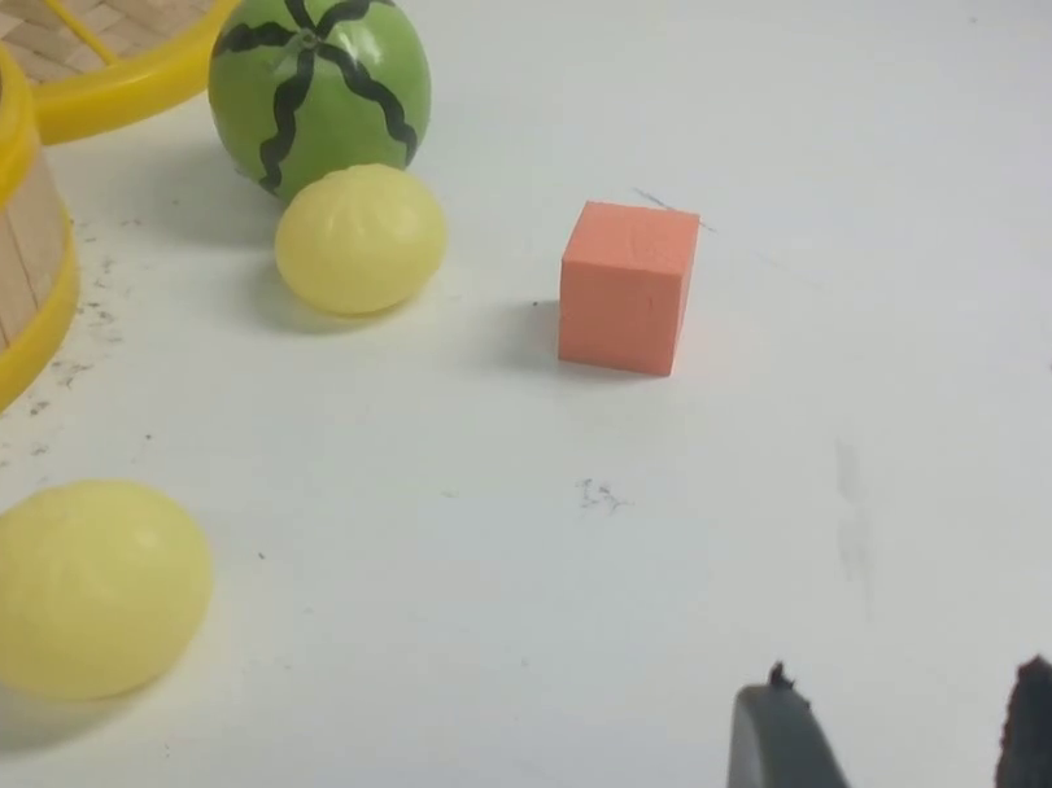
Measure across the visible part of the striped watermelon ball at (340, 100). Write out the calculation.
Physical size ≈ 7.2 cm
Opposite edges: (209, 100), (430, 100)
Size in the image = 430 − 209 = 221 px
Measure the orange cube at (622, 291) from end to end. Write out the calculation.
Physical size ≈ 4.6 cm
Opposite edges: (610, 367), (637, 206)
Size in the image = √((637 − 610)² + (367 − 206)²) = 163 px
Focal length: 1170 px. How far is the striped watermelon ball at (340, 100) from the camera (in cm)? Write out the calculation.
Distance from the camera = focal length × physical size ÷ size in the image = 1170 × 7.2 ÷ 221 = 38.1 cm
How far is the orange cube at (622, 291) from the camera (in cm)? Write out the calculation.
Distance from the camera = focal length × physical size ÷ size in the image = 1170 × 4.6 ÷ 163 = 33.0 cm
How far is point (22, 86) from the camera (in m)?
0.344
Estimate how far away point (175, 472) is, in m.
0.324
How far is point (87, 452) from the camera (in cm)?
33.1
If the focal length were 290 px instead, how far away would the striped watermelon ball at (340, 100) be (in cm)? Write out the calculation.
Distance from the camera = focal length × physical size ÷ size in the image = 290 × 7.2 ÷ 221 = 9.4 cm
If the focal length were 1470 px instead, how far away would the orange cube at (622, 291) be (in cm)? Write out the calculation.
Distance from the camera = focal length × physical size ÷ size in the image = 1470 × 4.6 ÷ 163 = 41.5 cm
